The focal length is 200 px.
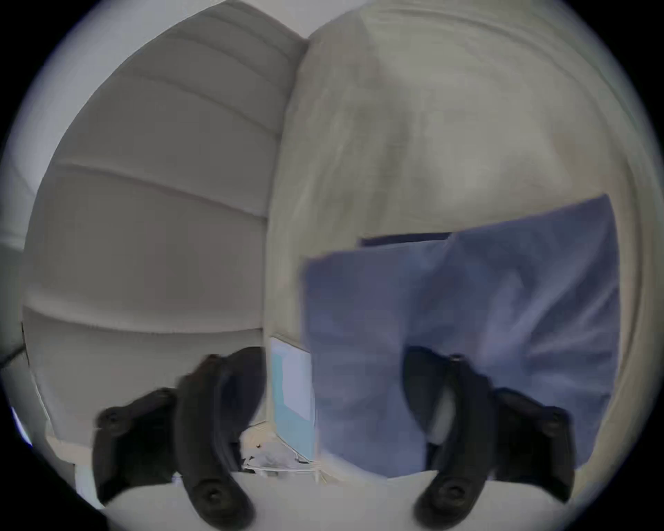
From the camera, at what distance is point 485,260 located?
0.392 ft

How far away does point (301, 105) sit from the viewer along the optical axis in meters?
0.324

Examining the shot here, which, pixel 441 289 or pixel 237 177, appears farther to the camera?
pixel 237 177

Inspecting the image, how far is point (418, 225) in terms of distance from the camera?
6.38 inches

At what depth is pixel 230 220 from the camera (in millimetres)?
243

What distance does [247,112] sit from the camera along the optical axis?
24.6 centimetres

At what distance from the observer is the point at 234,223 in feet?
0.812

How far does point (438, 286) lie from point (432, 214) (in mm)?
63

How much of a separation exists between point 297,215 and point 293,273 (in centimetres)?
8.2

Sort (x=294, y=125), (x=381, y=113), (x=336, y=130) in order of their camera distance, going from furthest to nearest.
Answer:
(x=294, y=125)
(x=336, y=130)
(x=381, y=113)

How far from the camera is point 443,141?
0.486 ft

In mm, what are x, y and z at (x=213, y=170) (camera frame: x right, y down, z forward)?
(-163, -131, 216)

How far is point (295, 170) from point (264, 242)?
4.94 inches

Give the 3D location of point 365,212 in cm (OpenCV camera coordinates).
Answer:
(3.5, -5.6, 19.9)

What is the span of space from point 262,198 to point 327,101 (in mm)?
214

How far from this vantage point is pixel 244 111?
0.792 feet

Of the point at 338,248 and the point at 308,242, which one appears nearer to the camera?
the point at 338,248

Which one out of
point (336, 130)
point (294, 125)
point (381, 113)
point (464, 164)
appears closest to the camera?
point (464, 164)

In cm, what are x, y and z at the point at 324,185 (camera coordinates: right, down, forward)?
(-1.0, -10.5, 24.3)

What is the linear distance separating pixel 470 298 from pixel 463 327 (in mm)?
23

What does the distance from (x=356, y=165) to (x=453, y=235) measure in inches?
5.54

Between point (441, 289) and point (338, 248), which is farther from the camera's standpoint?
point (338, 248)

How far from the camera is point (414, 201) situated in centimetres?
16.6
